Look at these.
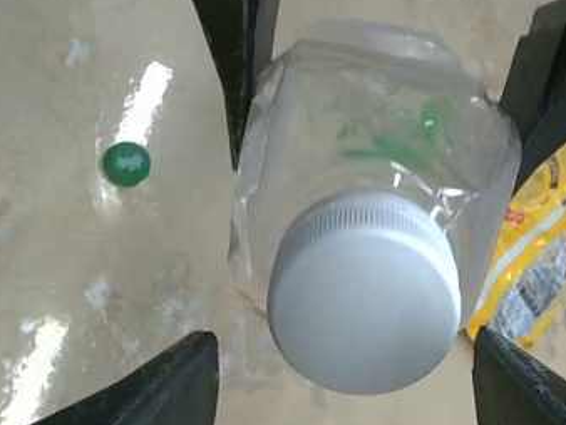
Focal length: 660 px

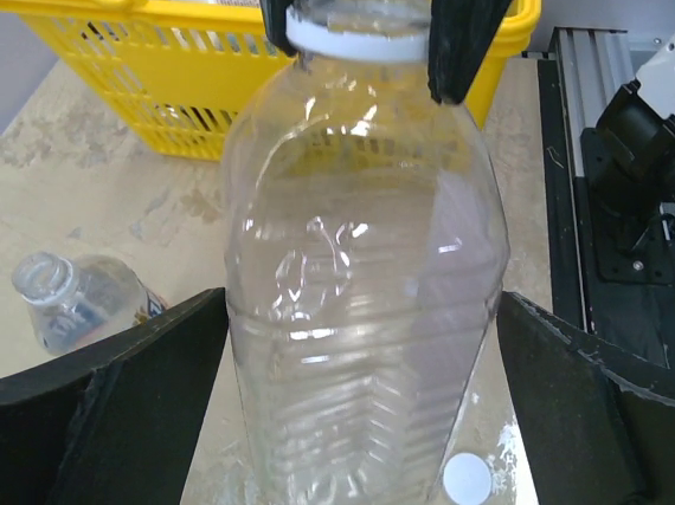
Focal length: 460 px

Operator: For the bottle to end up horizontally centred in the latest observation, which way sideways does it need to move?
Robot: right
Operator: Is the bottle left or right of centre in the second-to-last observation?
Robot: right
